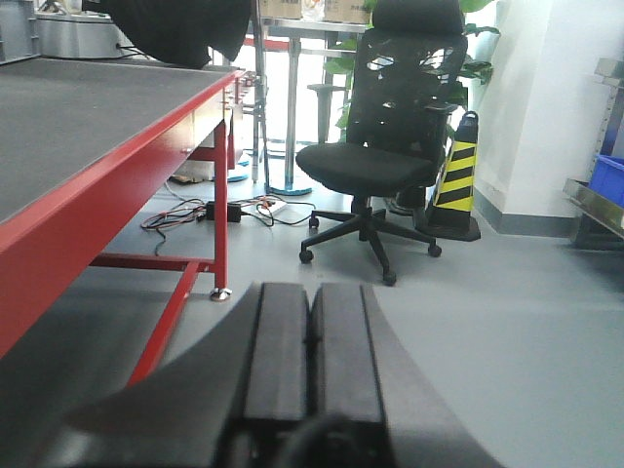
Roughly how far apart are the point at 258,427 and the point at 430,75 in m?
2.151

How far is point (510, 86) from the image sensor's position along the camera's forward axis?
241.7 centimetres

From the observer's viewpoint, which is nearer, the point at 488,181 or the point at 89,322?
the point at 89,322

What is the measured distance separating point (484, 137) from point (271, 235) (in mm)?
1324

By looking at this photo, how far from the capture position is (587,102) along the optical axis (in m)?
2.185

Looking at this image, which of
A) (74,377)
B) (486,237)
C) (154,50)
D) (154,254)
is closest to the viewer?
(74,377)

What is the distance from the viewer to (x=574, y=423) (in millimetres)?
1277

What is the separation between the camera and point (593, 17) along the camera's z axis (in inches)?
81.05

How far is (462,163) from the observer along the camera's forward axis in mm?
2302

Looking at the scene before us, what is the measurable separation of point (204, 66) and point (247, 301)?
73.47 inches

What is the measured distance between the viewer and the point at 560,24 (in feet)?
6.855

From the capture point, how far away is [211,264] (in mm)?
1731

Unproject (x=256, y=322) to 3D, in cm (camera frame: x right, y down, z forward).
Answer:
(-0.9, 2.3, 9.8)

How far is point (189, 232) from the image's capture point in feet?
7.423

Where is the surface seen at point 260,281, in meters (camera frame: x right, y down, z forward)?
(-0.162, 0.280, 1.895)

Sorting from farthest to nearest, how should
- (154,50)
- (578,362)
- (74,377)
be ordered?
(154,50) > (578,362) > (74,377)

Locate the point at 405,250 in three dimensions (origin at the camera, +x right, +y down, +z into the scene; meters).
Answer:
(0.477, 0.182, 2.211)

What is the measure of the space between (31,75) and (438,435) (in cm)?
157.6

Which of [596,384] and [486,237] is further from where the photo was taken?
[486,237]

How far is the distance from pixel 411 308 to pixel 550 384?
1.627 ft

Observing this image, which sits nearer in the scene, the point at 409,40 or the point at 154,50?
the point at 154,50

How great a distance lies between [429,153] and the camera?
2071mm

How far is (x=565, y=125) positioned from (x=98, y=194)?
2.221 meters
